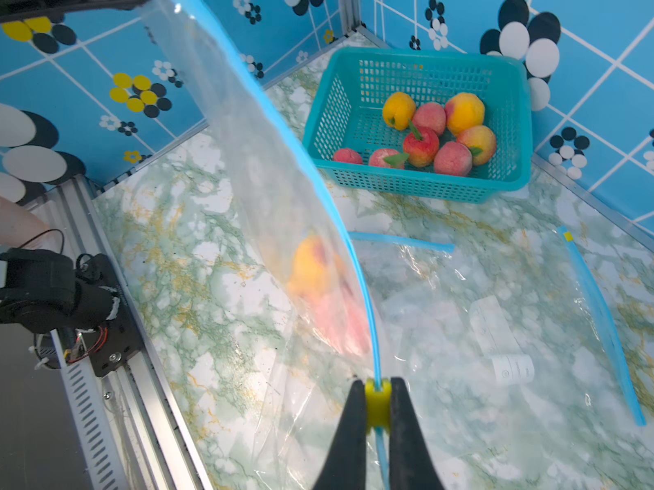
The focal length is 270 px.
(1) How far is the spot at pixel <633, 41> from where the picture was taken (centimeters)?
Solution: About 28.1 centimeters.
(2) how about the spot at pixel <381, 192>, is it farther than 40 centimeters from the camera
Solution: Yes.
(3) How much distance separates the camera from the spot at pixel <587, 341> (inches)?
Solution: Estimated at 13.9 inches.
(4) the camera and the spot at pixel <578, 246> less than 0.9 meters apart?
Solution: Yes.
